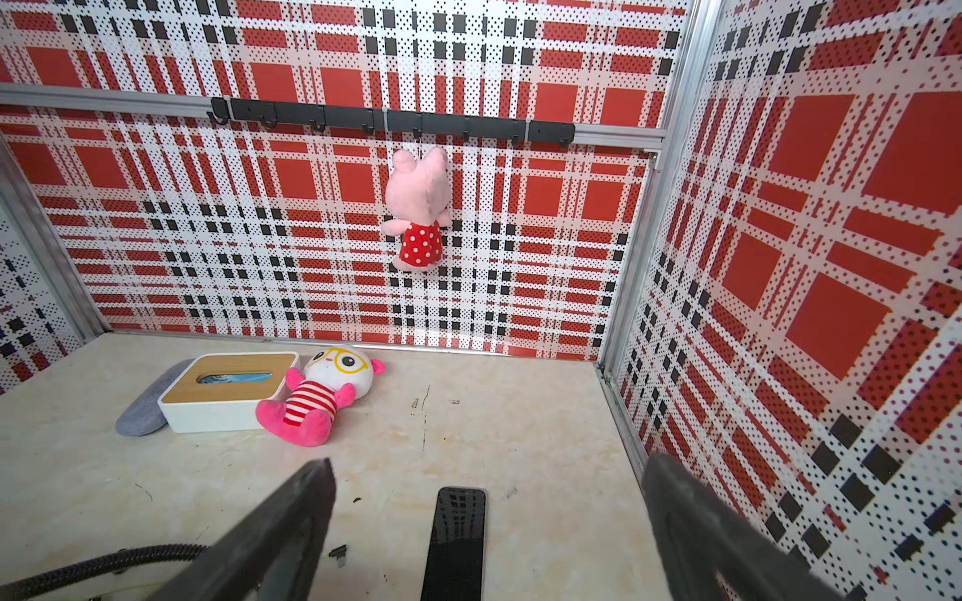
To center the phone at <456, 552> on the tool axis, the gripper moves 3.9 cm left and 37.7 cm down.
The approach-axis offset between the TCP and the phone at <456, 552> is 18.5 cm.
